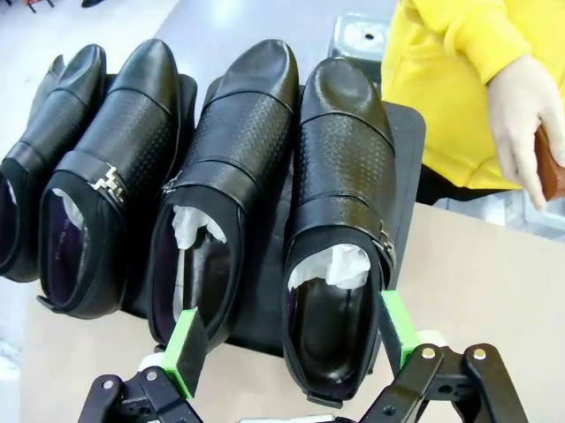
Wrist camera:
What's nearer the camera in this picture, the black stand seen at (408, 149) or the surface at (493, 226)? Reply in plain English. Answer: It looks like the black stand seen at (408, 149) is nearer.
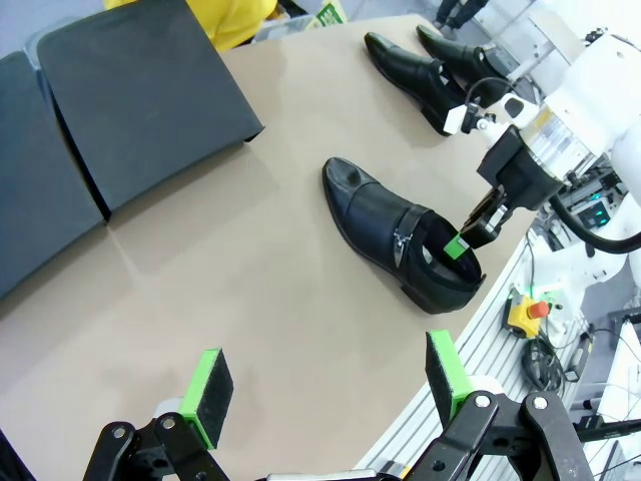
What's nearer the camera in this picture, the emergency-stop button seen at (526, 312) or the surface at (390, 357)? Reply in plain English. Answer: It looks like the surface at (390, 357) is nearer.
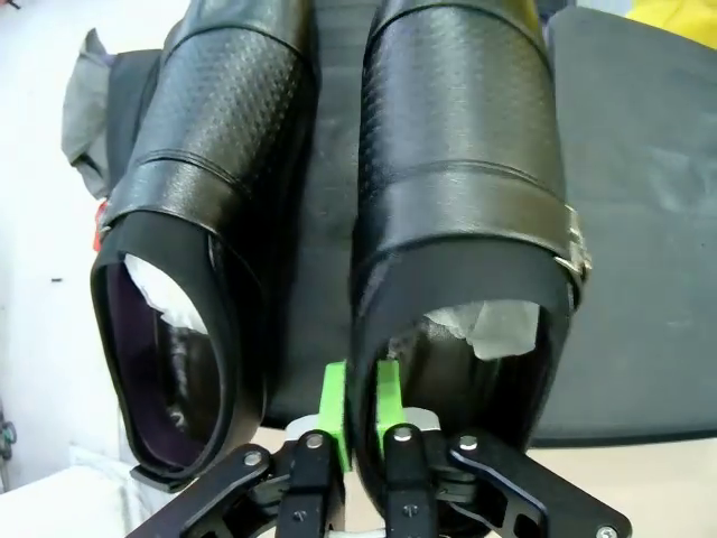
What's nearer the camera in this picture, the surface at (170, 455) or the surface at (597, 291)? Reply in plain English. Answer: It looks like the surface at (170, 455) is nearer.
